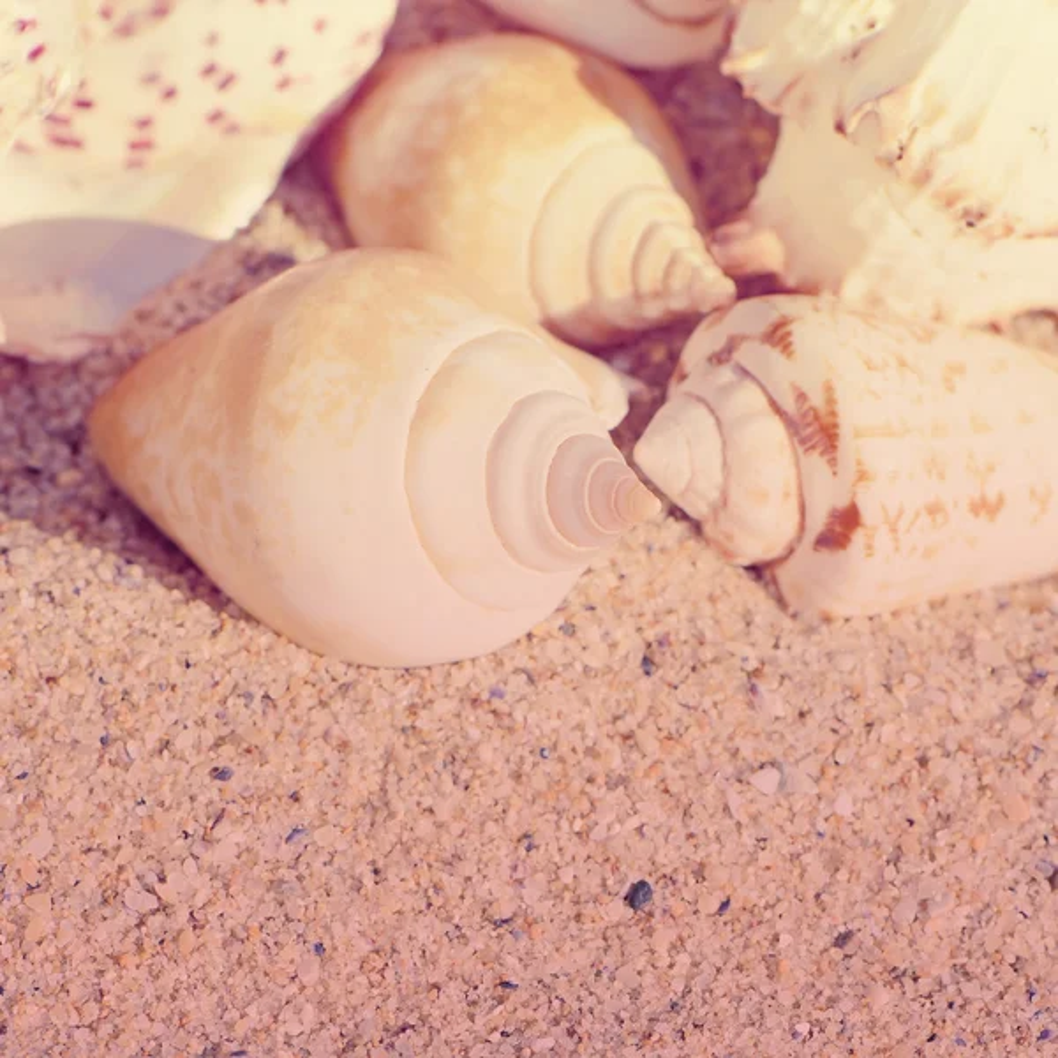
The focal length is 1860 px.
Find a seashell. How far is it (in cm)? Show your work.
Location: (376, 457)
Edge pixels: (96, 409), (656, 510)
Span in pixels = sqrt((656 - 96)^2 + (510 - 409)^2) = 569 px
True span: about 4.5 cm
Depth = focal length * true span / span in pixels = 1860 * 4.5 / 569 = 14.7 cm
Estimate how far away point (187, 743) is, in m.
0.152
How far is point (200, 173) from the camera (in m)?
0.177
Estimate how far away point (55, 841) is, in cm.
14.8
